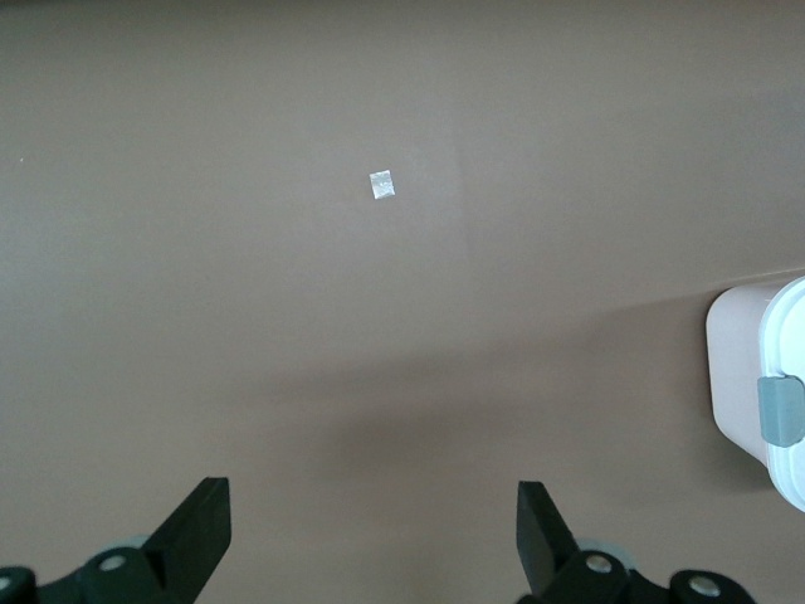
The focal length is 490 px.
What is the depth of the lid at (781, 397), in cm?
47.3
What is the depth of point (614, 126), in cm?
55.4
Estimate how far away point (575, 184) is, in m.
0.562
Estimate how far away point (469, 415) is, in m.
0.594
